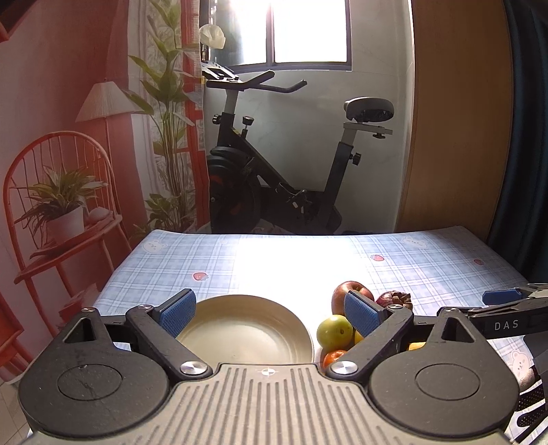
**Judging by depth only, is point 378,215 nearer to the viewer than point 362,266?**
No

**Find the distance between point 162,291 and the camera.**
Approx. 40.8 cm

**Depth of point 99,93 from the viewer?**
Approx. 58.6 cm

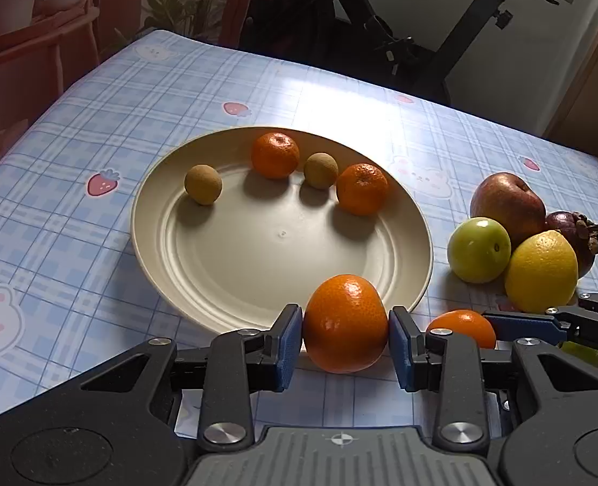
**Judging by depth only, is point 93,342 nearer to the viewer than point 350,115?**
Yes

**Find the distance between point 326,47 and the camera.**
Approx. 109.8 cm

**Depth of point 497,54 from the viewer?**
Approx. 109.1 cm

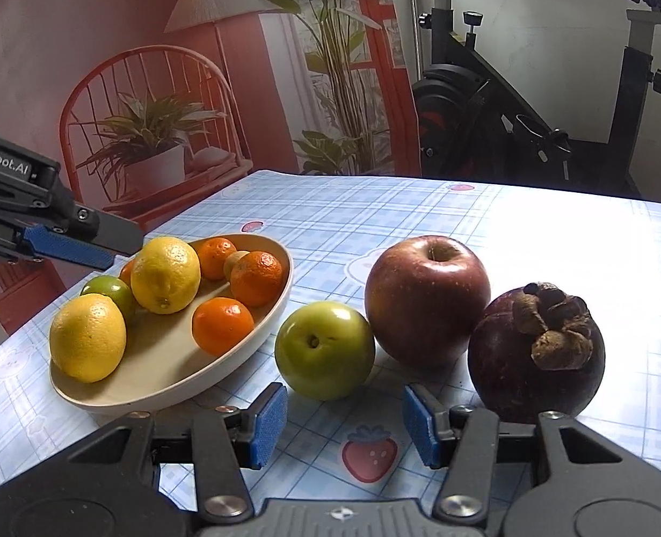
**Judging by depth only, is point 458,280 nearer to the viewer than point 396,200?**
Yes

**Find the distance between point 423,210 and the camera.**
Approx. 36.2 cm

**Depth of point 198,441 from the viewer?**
Approx. 7.6 cm

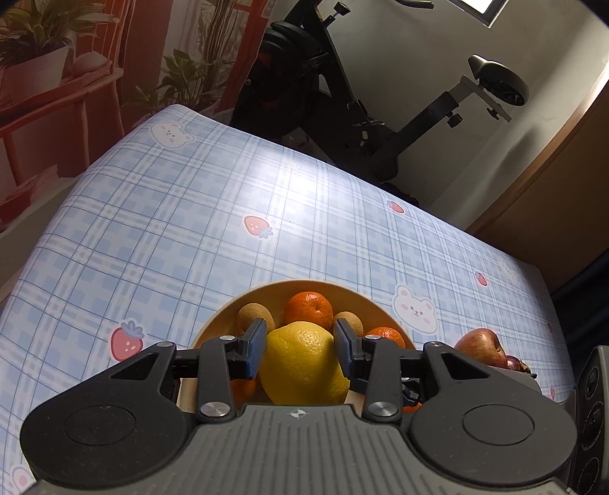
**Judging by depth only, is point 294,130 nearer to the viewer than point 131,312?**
No

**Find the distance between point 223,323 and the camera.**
Approx. 18.0 cm

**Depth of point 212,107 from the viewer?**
Approx. 81.9 cm

